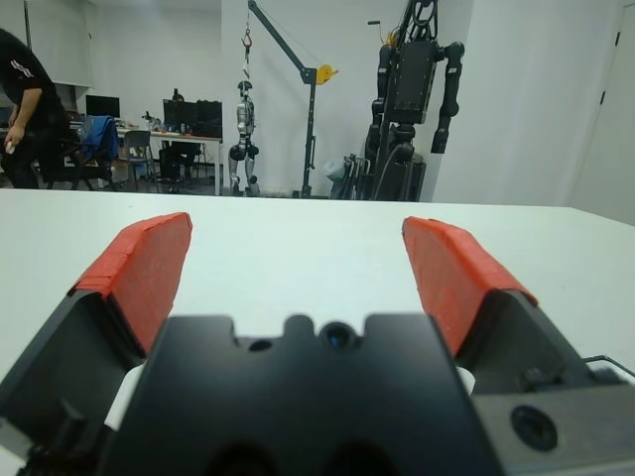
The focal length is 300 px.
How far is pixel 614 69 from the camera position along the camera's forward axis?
199.0 cm

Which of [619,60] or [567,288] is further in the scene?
[619,60]

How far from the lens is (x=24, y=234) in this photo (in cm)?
39.6

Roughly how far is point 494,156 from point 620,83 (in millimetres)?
944

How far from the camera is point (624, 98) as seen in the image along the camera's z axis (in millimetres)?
1938

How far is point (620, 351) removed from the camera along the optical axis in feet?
0.756

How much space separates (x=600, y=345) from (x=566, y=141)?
109.42 inches

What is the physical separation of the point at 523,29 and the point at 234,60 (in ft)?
6.487

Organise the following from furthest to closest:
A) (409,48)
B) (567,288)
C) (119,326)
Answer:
(409,48) > (567,288) > (119,326)

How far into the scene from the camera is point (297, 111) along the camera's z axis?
233.9 centimetres

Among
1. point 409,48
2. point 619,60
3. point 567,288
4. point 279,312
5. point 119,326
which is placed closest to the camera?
point 119,326

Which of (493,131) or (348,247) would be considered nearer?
(348,247)

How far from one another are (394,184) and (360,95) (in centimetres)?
106.2

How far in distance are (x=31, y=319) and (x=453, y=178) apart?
2558 mm

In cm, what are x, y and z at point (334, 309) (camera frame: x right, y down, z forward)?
(3.1, 5.3, 26.7)

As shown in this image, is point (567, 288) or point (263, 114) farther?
point (263, 114)

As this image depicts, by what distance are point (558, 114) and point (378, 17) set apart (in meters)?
1.493

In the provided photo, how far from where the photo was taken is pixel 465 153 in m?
2.223

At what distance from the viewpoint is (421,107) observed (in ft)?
4.480

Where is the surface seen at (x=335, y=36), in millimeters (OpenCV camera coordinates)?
(268, -1595, 2214)

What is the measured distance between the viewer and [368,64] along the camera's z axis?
227.6cm

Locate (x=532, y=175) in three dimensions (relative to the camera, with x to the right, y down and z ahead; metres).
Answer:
(1.796, -0.583, 2.289)

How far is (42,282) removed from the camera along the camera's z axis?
0.919 ft
